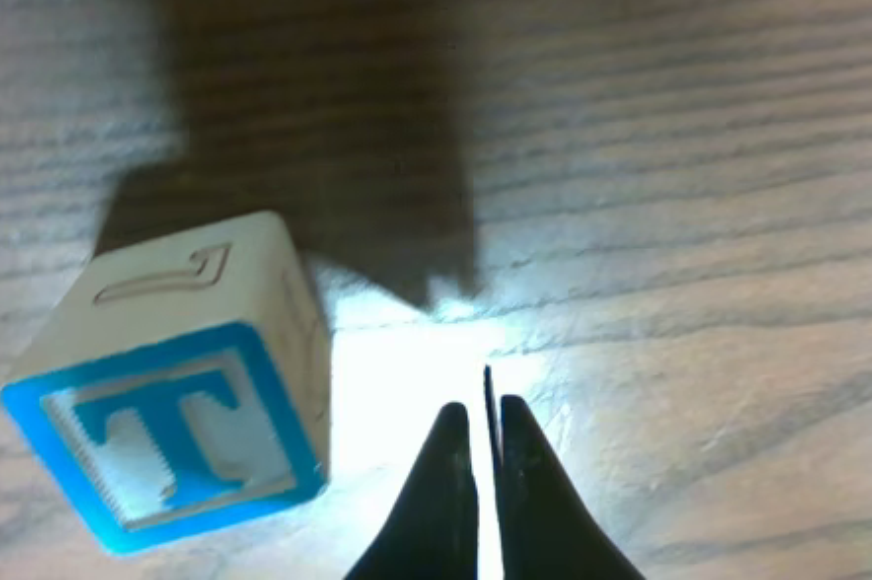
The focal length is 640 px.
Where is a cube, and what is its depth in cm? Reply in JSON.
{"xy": [164, 393], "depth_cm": 7.4}
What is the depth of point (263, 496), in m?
0.08
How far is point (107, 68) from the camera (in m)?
0.09
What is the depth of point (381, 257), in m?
0.10
